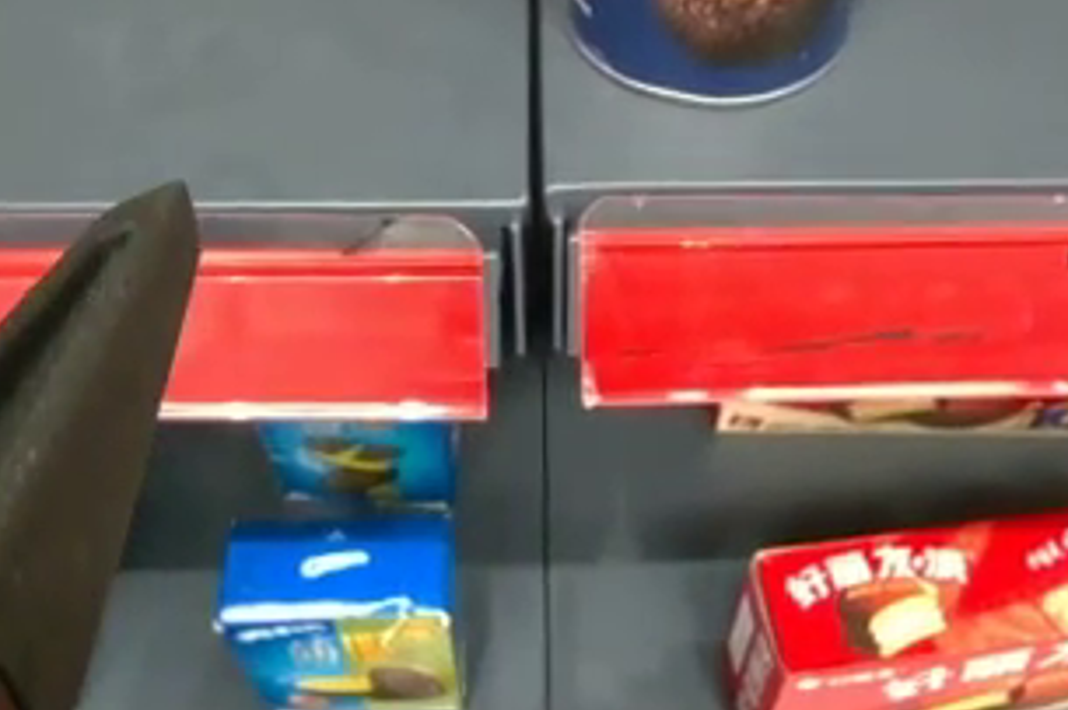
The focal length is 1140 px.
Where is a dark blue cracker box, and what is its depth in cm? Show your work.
Location: (337, 599)
Endpoints: (218, 622), (449, 612)
Apparent size = √((449 - 218)² + (622 - 612)²) = 231 px
Actual size ≈ 9.6 cm
Depth = focal length · actual size / apparent size = 1140 · 9.6 / 231 = 47.4 cm
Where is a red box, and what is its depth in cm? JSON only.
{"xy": [936, 627], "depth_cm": 49.9}
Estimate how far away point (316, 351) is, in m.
0.251
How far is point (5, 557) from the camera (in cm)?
8.1
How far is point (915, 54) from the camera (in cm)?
27.8
